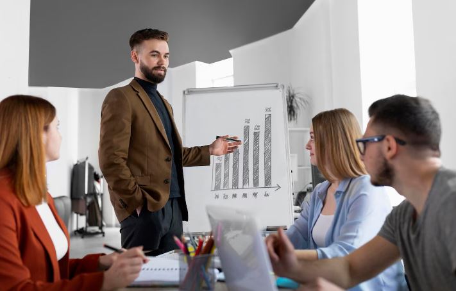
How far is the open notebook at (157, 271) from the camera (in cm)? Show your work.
Edges: (129, 285), (178, 285)
Physical span: about 14.1 cm
Span in the image = 178 - 129 = 49 px
Focal length: about 430 px
Depth = focal length * physical span / span in the image = 430 * 14.1 / 49 = 123.7 cm
